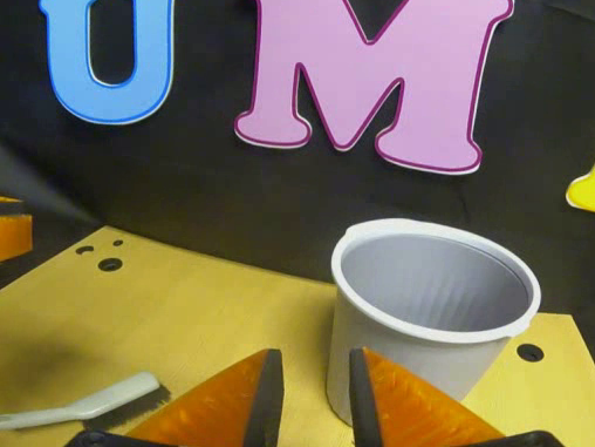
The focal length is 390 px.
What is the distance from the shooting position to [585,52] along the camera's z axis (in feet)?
1.052

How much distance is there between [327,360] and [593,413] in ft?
1.453

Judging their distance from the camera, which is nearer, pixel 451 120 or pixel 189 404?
pixel 189 404

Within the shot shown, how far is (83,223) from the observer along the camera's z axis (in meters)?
0.798

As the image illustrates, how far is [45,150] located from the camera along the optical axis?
0.693 metres

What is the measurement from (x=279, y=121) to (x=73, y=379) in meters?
0.518

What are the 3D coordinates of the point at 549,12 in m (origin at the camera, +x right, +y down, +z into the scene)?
(0.304, -0.284, 0.306)

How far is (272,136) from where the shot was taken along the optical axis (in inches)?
20.84

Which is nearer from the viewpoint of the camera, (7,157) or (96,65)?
(96,65)

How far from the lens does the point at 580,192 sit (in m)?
0.426

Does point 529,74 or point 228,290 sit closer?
point 529,74

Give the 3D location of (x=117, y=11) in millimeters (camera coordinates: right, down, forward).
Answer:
(-295, -370, 453)

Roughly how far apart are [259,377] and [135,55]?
0.567m

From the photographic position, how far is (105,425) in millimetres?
354

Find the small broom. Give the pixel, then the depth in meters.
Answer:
[79, 405], 0.336 meters

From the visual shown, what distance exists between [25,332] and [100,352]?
6.89 inches

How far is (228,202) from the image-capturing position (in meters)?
0.637

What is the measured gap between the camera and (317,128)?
505 millimetres
